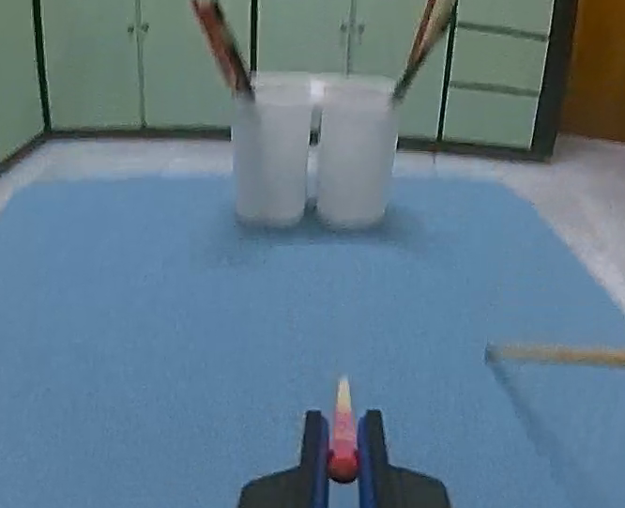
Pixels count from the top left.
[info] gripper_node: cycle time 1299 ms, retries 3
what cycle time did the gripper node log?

the gripper node logged a cycle time of 1299 ms.

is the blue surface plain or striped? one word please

plain

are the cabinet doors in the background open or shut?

the cabinet doors are shut.

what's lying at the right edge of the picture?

it's a thin, light tan stick, partly out of view.

Tell me the distance from the viewpoint to the point at [596, 90]. (Unit: centimetres)

252.7cm

